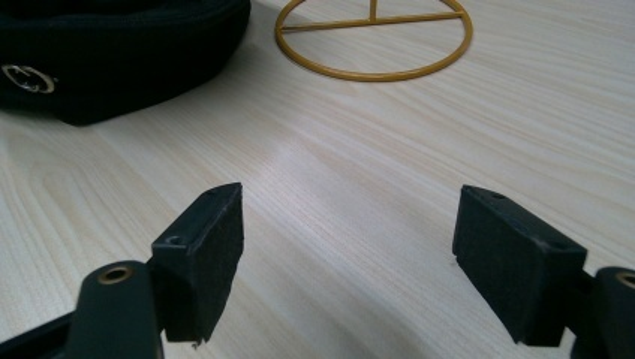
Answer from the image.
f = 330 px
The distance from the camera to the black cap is 18.1 cm.
